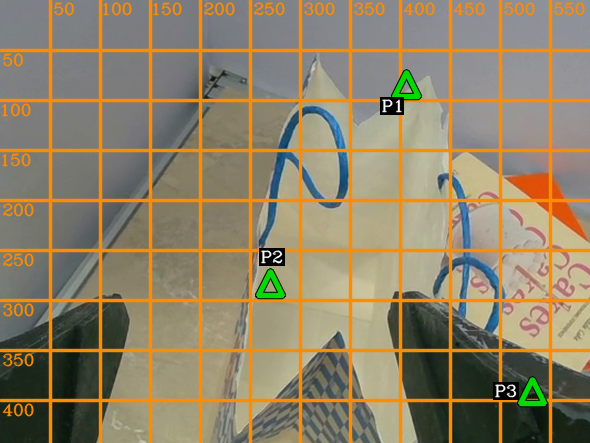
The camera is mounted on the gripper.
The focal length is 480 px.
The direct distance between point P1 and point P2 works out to 0.33 m.
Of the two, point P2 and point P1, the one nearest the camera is point P2.
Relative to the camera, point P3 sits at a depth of 0.07 m.
